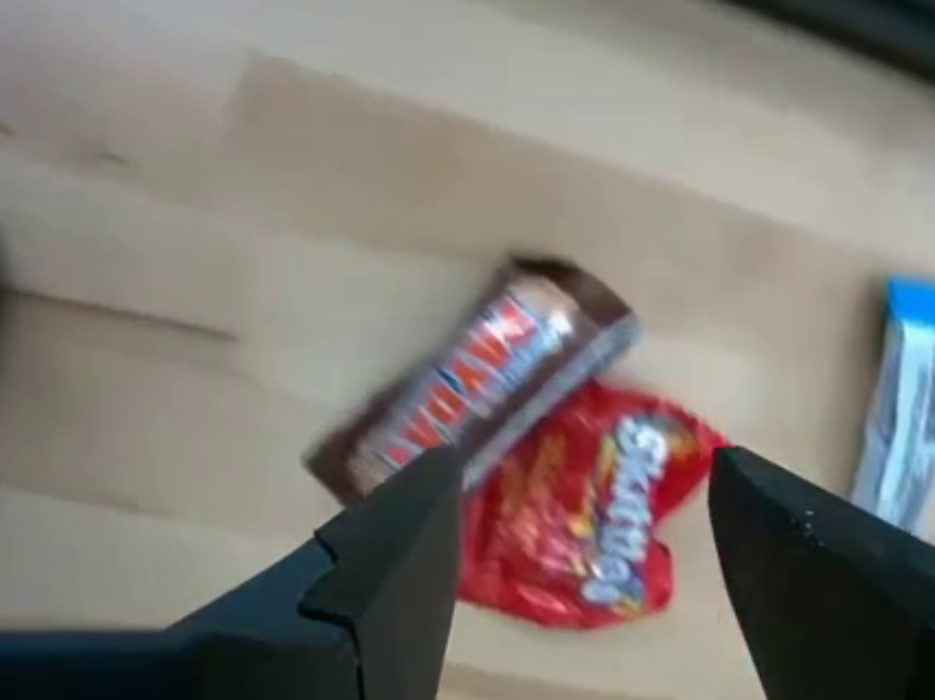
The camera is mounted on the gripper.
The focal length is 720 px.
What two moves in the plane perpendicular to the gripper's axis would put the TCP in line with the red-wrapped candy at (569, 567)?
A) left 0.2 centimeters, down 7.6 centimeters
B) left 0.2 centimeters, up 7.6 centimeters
A
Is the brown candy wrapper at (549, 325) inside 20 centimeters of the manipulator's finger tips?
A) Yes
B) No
A
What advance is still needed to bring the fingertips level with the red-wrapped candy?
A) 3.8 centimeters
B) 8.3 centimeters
B
